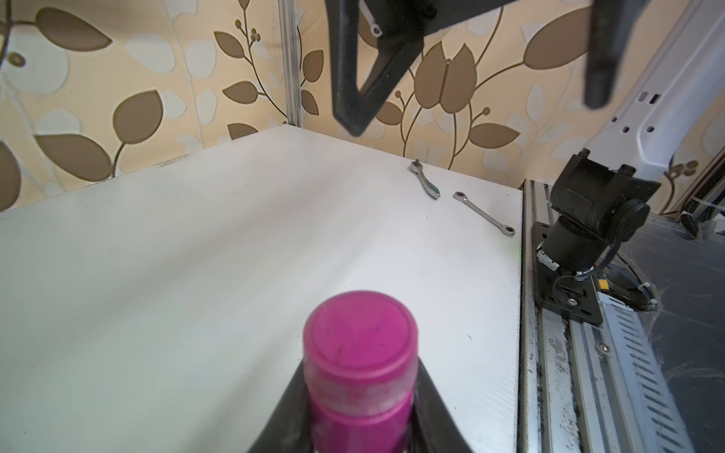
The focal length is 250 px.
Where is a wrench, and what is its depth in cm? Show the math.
Pixel: (459, 195)
Edges: (454, 192), (514, 234)
Size in pixels = sqrt((514 - 454)^2 + (234 - 192)^2) = 73 px
Actual size: about 13.7 cm
Distance = focal length * actual size / size in pixels = 250 * 13.7 / 73 = 46.9 cm
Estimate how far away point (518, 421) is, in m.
0.222
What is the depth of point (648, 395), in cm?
24.0
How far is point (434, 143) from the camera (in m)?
0.696
